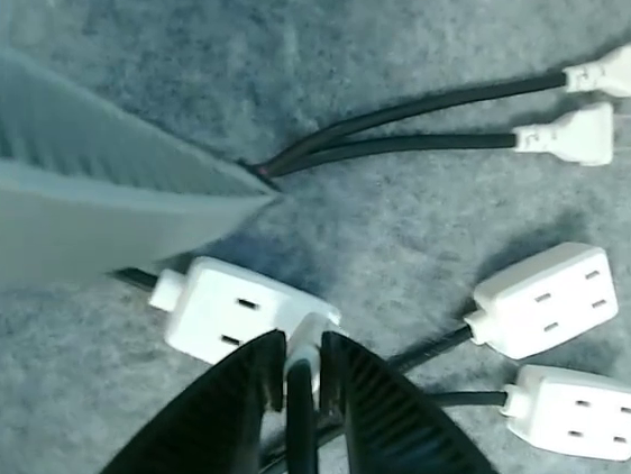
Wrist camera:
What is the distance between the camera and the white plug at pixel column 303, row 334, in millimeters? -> 131 mm or so.
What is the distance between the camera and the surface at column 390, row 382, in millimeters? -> 105 mm or so.
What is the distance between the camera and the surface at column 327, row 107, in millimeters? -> 174 mm or so.
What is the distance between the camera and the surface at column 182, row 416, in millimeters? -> 96 mm or so.
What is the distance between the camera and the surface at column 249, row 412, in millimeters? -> 100 mm or so.
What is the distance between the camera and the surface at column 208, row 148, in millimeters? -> 167 mm or so.
